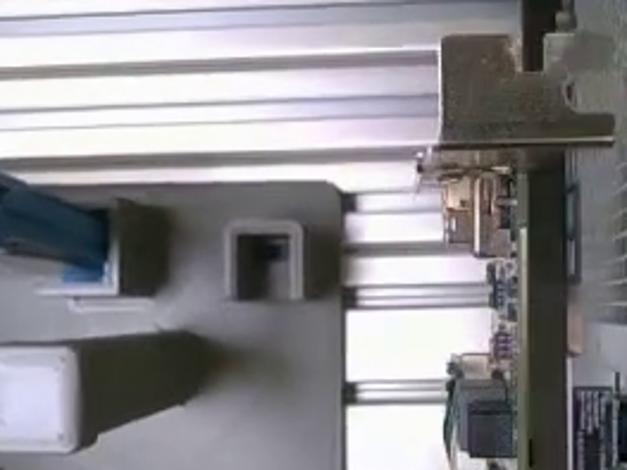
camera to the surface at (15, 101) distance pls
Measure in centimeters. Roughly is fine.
Approx. 42 cm

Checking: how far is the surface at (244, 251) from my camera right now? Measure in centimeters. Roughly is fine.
Approx. 36 cm

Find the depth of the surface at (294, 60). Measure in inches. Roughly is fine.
Approx. 16 in

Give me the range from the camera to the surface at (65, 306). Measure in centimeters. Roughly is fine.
Approx. 40 cm

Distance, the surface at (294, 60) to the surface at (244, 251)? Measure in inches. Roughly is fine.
Approx. 4 in

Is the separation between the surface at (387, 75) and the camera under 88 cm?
Yes

